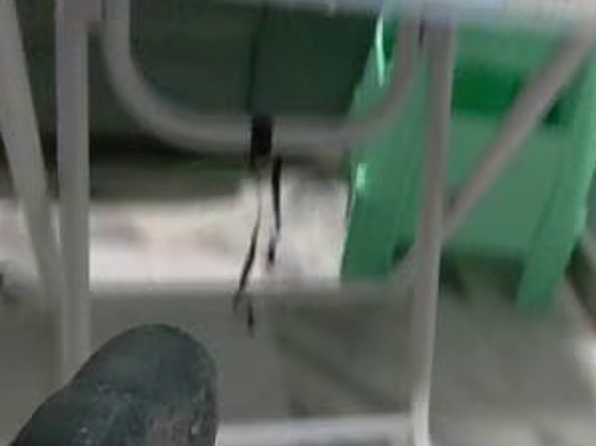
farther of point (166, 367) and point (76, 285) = point (76, 285)
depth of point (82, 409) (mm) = 75
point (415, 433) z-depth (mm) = 816
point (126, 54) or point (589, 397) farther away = point (589, 397)
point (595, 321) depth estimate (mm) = 1160
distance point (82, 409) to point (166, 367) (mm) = 15
